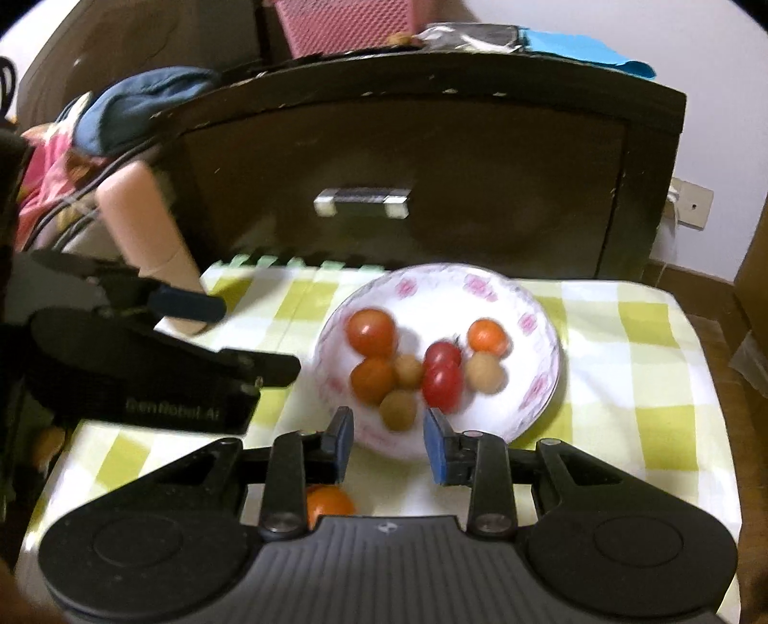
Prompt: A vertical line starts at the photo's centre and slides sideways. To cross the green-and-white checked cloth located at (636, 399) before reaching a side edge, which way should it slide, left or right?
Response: Right

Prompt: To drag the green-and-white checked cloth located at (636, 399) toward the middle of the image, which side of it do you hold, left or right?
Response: Left

